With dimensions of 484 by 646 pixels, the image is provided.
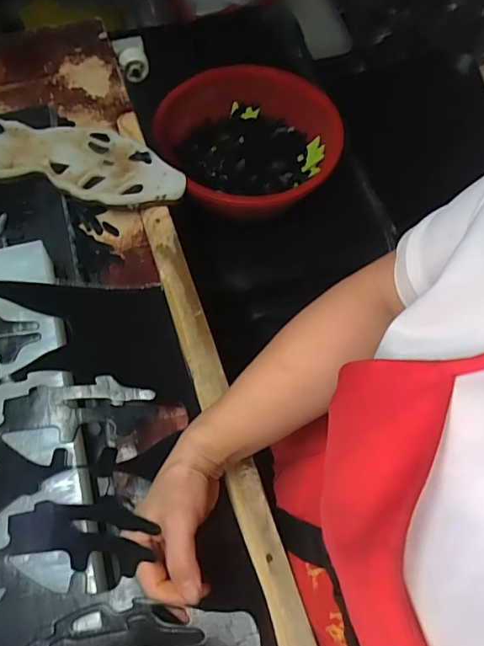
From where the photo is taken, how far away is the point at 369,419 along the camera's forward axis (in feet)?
0.89

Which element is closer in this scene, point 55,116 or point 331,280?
point 55,116

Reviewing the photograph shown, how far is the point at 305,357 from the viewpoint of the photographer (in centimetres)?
38.8

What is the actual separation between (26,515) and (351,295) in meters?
0.32

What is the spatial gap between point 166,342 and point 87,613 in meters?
0.26

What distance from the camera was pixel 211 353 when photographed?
0.50 metres

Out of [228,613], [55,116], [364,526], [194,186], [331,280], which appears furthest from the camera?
[331,280]

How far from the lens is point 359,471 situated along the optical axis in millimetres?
260

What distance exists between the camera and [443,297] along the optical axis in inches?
10.71

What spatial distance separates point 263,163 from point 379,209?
0.28m

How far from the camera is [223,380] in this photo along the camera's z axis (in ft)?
1.60

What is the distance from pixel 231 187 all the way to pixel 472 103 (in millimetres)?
985

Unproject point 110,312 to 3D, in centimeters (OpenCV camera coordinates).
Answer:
(-13.7, -0.9, 50.3)

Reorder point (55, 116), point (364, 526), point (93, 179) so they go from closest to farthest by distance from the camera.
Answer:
point (364, 526), point (93, 179), point (55, 116)

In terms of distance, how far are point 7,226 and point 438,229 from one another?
46.3 centimetres

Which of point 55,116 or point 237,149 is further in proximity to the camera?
point 237,149

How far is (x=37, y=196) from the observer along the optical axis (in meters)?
0.58

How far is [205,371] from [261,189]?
2.434 feet

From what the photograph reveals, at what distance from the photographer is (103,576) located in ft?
1.20

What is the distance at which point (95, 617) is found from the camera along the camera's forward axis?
0.35 meters

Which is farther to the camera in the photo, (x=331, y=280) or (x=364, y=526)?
(x=331, y=280)

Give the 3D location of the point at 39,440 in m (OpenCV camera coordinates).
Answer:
(-0.177, 0.104, 0.413)

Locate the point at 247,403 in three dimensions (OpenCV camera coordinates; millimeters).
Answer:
(4, 65, 386)
